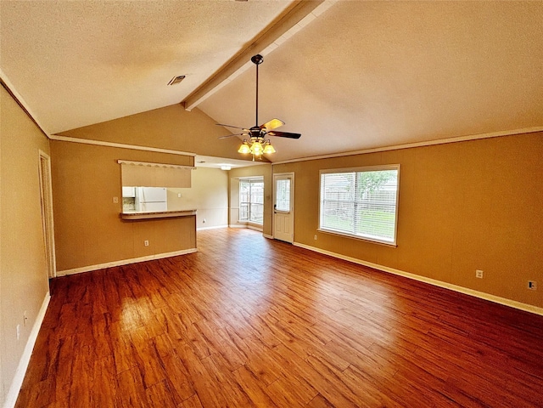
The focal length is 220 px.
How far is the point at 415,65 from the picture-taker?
2.46m

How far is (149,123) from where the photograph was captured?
4.69 meters

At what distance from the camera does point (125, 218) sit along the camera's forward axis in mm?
4492

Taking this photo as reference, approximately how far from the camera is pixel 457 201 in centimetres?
351

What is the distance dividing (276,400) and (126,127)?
501 cm

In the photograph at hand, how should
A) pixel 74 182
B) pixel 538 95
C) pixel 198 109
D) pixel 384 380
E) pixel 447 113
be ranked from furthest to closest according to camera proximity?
1. pixel 198 109
2. pixel 74 182
3. pixel 447 113
4. pixel 538 95
5. pixel 384 380

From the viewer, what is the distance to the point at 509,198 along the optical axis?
3078 millimetres

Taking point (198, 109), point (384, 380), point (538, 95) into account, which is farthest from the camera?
point (198, 109)

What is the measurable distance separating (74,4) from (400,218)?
4.76 m

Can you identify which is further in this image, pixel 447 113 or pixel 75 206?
pixel 75 206

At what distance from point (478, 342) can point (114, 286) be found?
4883 mm

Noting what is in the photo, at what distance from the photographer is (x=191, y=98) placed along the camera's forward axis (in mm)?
4520

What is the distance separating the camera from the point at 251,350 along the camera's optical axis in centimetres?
221

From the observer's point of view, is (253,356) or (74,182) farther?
(74,182)

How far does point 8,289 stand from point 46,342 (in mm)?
957

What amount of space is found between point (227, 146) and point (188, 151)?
104cm

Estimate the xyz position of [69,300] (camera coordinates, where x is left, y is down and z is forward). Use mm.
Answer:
(2829, 1352, 3150)

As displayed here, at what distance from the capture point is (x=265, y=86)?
3.71 m

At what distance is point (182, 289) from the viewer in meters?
3.55

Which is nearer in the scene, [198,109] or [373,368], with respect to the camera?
[373,368]

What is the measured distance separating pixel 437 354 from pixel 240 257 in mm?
3802

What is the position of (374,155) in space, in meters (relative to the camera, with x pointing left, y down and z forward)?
(-2.07, -0.98, 4.51)

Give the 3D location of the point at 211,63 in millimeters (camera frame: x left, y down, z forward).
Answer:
(757, -1777, 2840)
